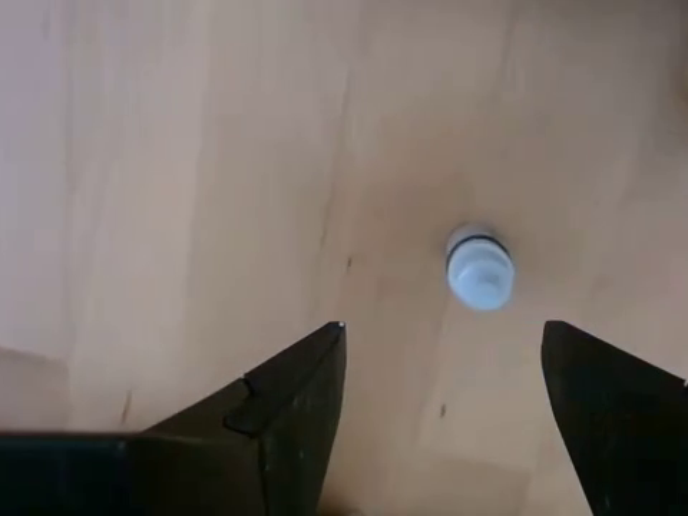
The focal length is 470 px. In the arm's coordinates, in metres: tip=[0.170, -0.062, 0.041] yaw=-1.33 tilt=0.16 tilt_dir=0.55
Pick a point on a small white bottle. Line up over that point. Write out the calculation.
Small white bottle: at (479, 268)
Spot straight below the gripper: (425, 285)
Error right in the image ≈ 0.013 m
Error up in the image ≈ 0.015 m
Image right, in the arm's axes = (cos(yaw), sin(yaw)) = (cos(-1.33), sin(-1.33)) = (0.238, -0.971)
Image up, in the arm's axes = (-sin(yaw), cos(yaw)) = (0.971, 0.238)
Move = error right · image right + error up · image up = 0.013 · (0.238, -0.971) + 0.015 · (0.971, 0.238) = (0.018, -0.009) m
Goal = tip + move = (0.170, -0.062) + (0.018, -0.009) = (0.188, -0.071) m
Distance to move = √(0.018² + (-0.009)²) = 0.02012 m
Already lined up (within 0.02 m)? 0.02012 ≥ 0.02, so no
